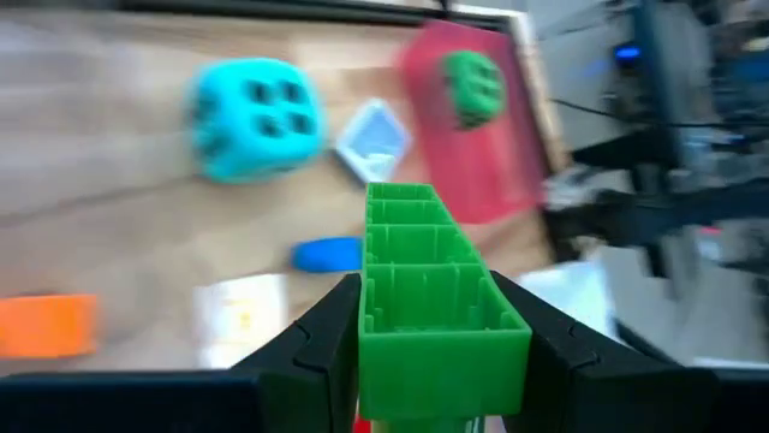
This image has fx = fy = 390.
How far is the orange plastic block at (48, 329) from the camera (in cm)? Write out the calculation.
True size ≈ 3.4 cm
Opposite edges: (48, 296), (48, 357)
Apparent size = 357 − 296 = 61 px
Distance from the camera = focal length × true size / apparent size = 390 × 3.4 / 61 = 21.7 cm
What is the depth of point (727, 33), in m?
1.159
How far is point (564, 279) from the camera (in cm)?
58.3
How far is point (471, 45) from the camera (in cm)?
52.7
